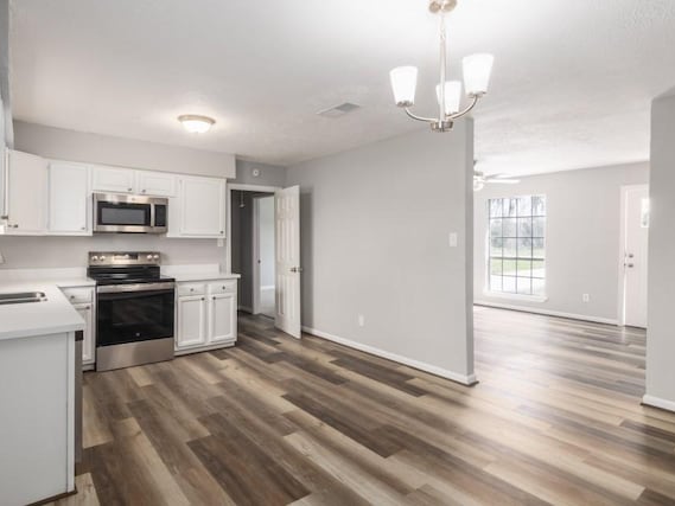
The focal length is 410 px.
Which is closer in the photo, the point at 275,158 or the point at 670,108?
the point at 670,108

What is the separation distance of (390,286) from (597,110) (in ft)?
7.84

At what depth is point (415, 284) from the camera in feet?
13.5

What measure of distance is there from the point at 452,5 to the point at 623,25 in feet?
3.08

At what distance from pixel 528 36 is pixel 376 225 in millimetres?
2548

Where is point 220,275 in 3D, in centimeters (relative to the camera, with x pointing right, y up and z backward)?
(-137, -26, -474)

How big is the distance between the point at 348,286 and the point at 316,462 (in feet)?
8.92

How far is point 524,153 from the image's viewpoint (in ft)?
17.3

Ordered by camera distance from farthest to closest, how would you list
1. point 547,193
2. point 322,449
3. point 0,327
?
point 547,193
point 322,449
point 0,327

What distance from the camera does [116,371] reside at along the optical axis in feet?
12.7

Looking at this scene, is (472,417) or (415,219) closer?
(472,417)

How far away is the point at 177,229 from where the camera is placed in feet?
15.1

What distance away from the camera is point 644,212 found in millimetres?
5917

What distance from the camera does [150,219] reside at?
4.33m

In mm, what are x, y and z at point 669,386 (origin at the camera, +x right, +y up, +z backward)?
(2476, -1001, -3167)

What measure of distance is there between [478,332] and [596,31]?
421 cm

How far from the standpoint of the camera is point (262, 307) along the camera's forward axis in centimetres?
751

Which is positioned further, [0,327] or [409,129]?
[409,129]

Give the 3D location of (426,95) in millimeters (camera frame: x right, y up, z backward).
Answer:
(663, 1181, -3101)

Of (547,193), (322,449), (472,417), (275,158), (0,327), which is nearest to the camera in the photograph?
(0,327)

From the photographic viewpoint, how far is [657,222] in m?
3.22

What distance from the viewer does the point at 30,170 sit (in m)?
3.55

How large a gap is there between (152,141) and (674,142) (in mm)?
4696
